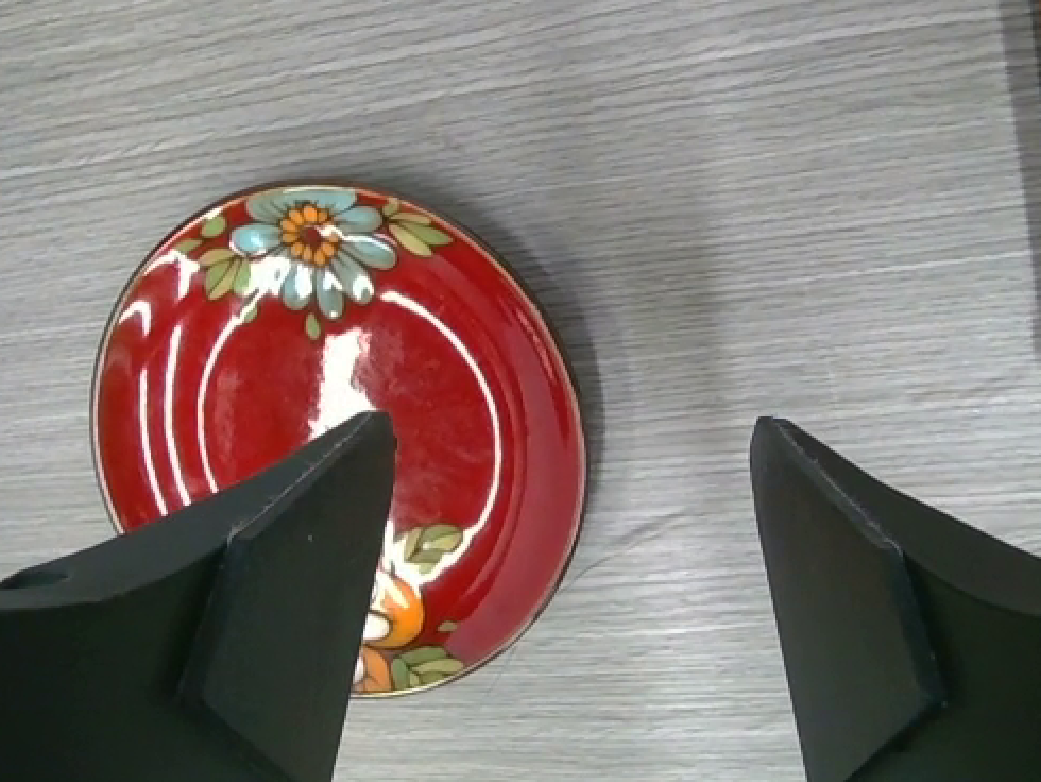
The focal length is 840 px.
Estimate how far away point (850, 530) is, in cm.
9.5
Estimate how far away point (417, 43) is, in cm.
24.3
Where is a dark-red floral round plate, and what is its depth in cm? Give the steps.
Location: (304, 379)
Opposite edges: (136, 272), (566, 570)
Apparent size = √((566 − 136)² + (570 − 272)²) = 523 px
True size ≈ 15.4 cm
Depth = focal length × true size / apparent size = 840 × 15.4 / 523 = 24.7 cm
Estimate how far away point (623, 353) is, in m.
0.24
